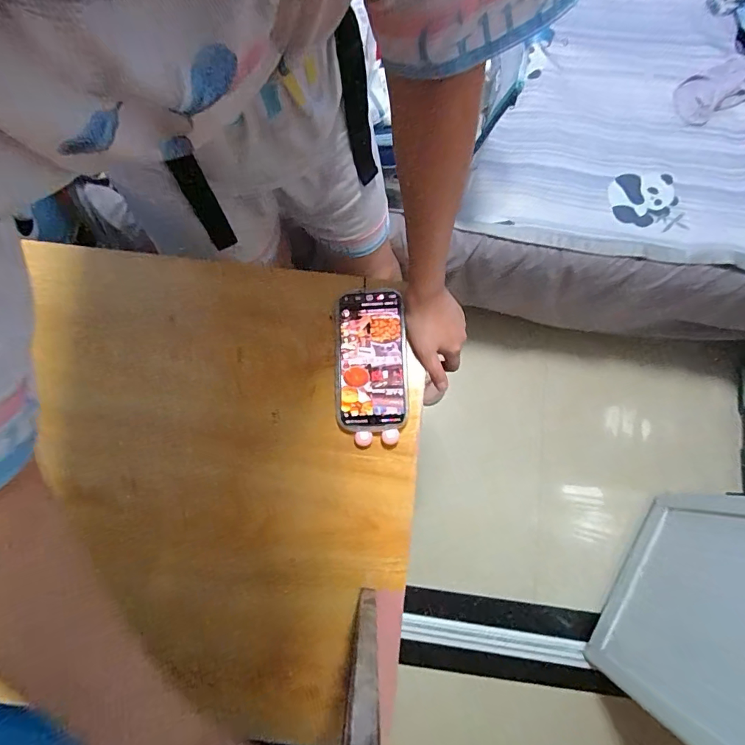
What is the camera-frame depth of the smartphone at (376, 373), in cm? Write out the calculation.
Opposite edges: (380, 289), (383, 441)
Physical size parallel to the image plane ≈ 17.5 cm
Apparent size = sqrt((383 - 380)^2 + (441 - 289)^2) = 152 px
Focal length ≈ 440 px
Depth = focal length * physical size / apparent size = 440 * 17.5 / 152 = 50.7 cm
